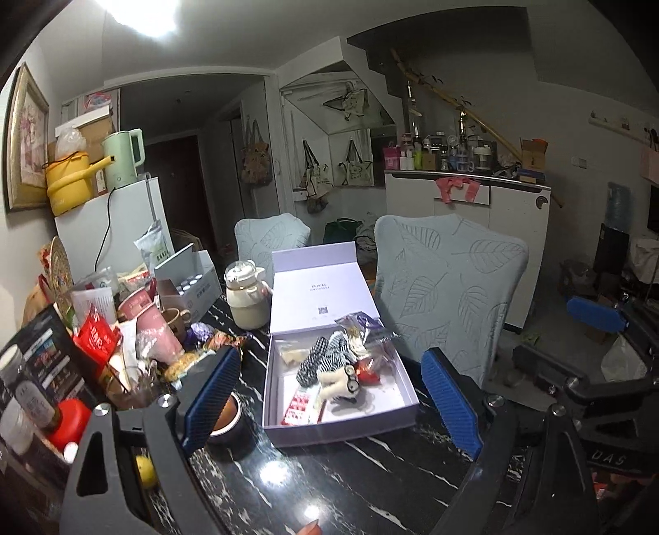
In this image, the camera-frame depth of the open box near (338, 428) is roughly 0.306 m.
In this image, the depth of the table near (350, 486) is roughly 0.251 m.
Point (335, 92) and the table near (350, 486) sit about 2.783 m from each other.
